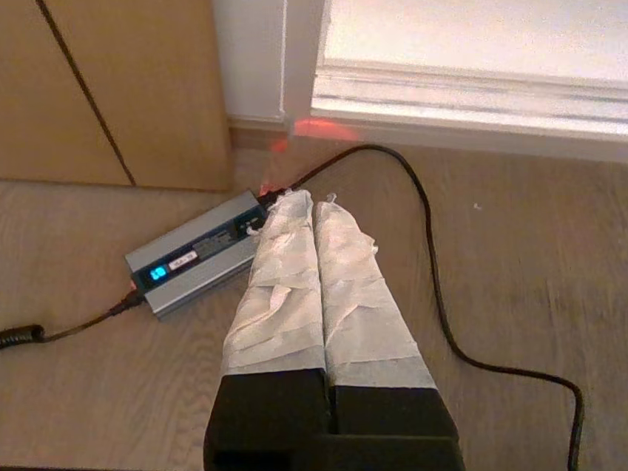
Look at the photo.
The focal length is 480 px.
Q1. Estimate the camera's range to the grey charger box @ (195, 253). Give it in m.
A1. 0.693 metres

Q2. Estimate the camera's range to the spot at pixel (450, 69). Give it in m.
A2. 0.844 metres

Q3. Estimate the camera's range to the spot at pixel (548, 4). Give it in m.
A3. 0.921 metres

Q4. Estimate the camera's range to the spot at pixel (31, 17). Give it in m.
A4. 0.440 metres

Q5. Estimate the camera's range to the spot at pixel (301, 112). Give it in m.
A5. 0.795 metres

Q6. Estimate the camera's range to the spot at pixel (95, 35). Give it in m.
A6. 0.465 metres

